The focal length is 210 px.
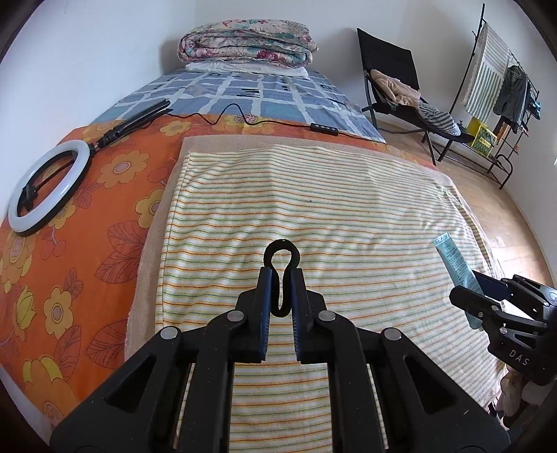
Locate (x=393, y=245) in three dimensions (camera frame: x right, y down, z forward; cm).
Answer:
(15.1, 3.4, 25.4)

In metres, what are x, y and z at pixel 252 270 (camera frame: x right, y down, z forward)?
(-0.026, 0.048, 0.203)

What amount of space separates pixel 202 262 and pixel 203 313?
53mm

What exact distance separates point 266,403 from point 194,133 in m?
0.436

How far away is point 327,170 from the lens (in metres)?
0.326

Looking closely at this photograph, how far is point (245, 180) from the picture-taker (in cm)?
28.0

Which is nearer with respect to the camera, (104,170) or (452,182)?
(104,170)

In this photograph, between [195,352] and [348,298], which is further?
[348,298]

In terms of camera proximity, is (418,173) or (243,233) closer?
(243,233)

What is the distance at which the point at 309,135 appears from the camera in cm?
44.4

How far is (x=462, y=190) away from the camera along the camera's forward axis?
116.2 cm

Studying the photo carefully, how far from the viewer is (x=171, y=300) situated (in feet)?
0.551

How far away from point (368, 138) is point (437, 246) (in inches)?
17.16

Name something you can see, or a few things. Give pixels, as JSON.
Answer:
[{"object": "black looped band", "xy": [282, 254]}]

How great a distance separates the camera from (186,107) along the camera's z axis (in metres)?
0.523

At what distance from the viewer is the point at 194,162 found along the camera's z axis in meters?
0.295

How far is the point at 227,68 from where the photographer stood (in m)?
0.912

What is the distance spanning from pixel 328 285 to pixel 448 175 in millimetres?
1686
